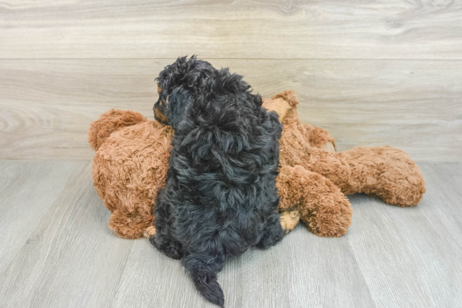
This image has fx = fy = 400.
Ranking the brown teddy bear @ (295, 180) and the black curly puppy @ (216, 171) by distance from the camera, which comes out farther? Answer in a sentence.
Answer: Of the two, the brown teddy bear @ (295, 180) and the black curly puppy @ (216, 171), the farther is the brown teddy bear.
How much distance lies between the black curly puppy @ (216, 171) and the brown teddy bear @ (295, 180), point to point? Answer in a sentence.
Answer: The actual distance between the black curly puppy @ (216, 171) and the brown teddy bear @ (295, 180) is close to 15.1 centimetres.
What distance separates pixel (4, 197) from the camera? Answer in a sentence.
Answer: Judging by eye, pixel (4, 197) is 70.4 centimetres from the camera.
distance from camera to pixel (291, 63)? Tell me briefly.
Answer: Looking through the camera, pixel (291, 63) is about 71.0 centimetres away.
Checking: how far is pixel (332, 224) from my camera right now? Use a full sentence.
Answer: The distance between the camera and pixel (332, 224) comes out to 58.6 centimetres.
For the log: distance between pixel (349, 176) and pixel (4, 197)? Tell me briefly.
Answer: Straight-line distance, pixel (349, 176) to pixel (4, 197): 59.2 centimetres.
